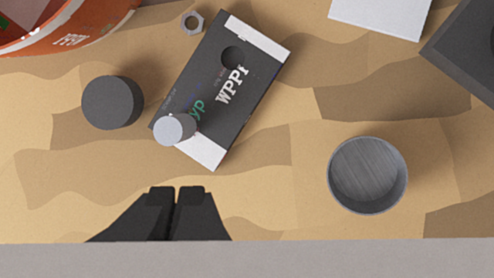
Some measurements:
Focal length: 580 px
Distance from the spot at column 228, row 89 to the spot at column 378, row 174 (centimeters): 12
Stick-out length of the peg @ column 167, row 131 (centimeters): 4
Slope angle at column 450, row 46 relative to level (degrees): 0
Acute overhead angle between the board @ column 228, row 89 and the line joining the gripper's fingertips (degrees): 57
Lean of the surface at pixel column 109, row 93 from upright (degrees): 90
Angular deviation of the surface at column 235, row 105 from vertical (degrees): 90
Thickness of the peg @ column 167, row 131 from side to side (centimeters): 2
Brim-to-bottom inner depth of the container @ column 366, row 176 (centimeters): 3
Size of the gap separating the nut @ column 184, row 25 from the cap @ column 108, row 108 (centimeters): 5
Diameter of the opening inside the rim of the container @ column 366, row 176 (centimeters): 5
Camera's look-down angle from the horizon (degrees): 80
